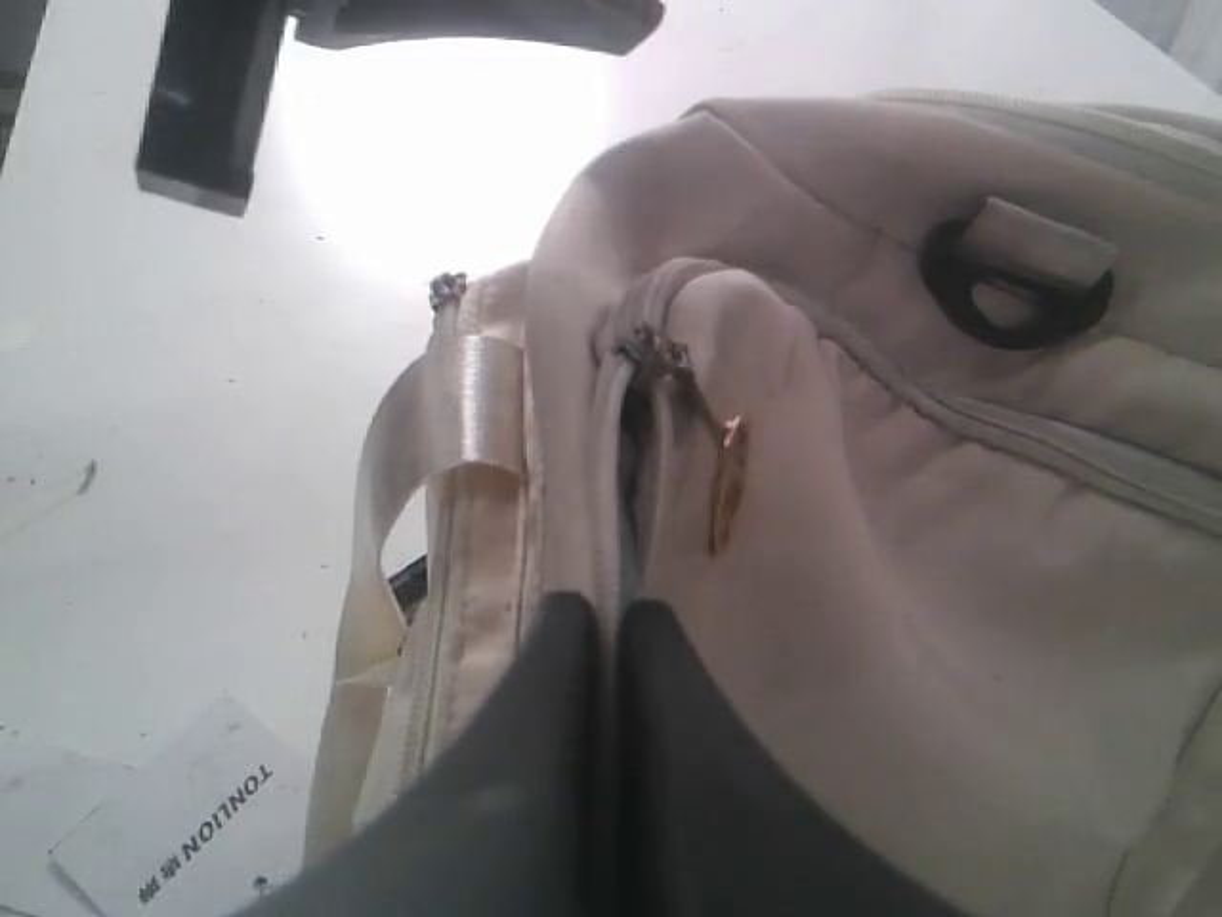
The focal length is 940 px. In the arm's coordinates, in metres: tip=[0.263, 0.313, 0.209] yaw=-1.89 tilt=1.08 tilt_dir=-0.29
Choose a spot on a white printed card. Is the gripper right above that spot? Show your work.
White printed card: at (174, 828)
Spot straight below the gripper: below the picture
Error right in the picture ≈ -0.139 m
Error up in the picture ≈ 0.044 m
Picture right, in the arm's axes = (cos(yaw), sin(yaw)) = (cos(-1.89), sin(-1.89)) = (-0.314, -0.949)
Picture up, in the arm's axes = (-sin(yaw), cos(yaw)) = (0.949, -0.314)
Move = error right × picture right + error up × picture up = -0.139 × (-0.314, -0.949) + 0.044 × (0.949, -0.314) = (0.085, 0.118) m
New position = tip + move = (0.263, 0.313) + (0.085, 0.118) = (0.348, 0.431) m
Distance to move = √(0.085² + 0.118²) = 0.145 m
Lined up (within 0.02 m)? 0.145 ≥ 0.02, so no
